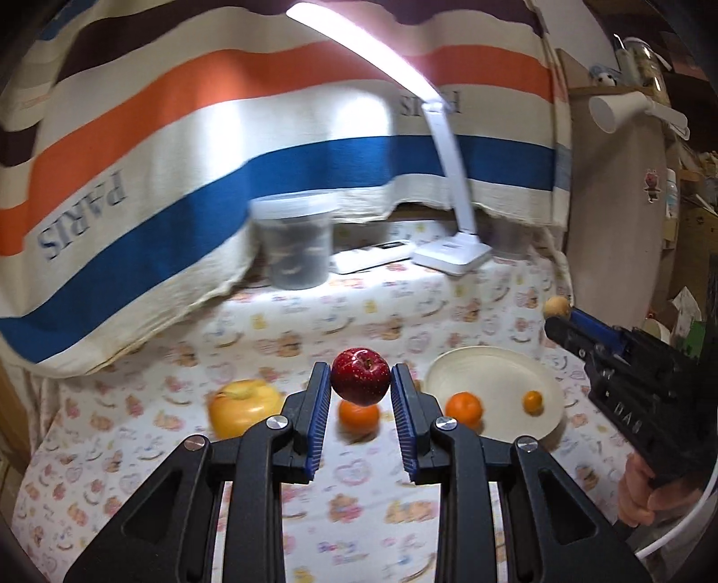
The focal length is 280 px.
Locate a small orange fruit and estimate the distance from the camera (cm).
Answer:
(533, 402), 27.5 cm

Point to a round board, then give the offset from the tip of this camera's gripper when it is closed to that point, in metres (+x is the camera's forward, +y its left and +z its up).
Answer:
[497, 374], offset (0.228, -0.207, -0.075)

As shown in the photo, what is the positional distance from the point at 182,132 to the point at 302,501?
1.208ft

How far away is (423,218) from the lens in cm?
46.3

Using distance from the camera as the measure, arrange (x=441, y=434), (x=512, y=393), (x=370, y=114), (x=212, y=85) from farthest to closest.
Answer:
(x=512, y=393)
(x=370, y=114)
(x=212, y=85)
(x=441, y=434)

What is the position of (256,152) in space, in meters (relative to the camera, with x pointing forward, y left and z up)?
(0.289, 0.125, 0.182)

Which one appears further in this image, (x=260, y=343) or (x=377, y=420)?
(x=260, y=343)

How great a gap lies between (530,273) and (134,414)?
662 millimetres

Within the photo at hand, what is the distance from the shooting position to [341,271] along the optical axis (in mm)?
354

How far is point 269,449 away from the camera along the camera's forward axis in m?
0.07

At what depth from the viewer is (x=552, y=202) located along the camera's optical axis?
309mm

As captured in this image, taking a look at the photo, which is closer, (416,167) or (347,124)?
(347,124)

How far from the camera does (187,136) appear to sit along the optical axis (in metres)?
0.19

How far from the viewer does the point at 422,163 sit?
38.7 cm

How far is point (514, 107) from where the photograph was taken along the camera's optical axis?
0.25m

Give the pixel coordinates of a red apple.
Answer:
(360,376)

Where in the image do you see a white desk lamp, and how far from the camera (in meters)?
(451, 256), 0.355 meters

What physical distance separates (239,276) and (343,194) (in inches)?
6.44

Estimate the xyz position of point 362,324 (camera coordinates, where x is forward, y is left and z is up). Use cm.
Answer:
(34.0, -0.6, -3.1)

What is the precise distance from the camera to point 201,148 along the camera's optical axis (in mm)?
202

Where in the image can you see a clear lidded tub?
(296,242)

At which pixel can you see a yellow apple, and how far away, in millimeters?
[242, 406], 240 millimeters

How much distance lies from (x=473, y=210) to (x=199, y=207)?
368 millimetres
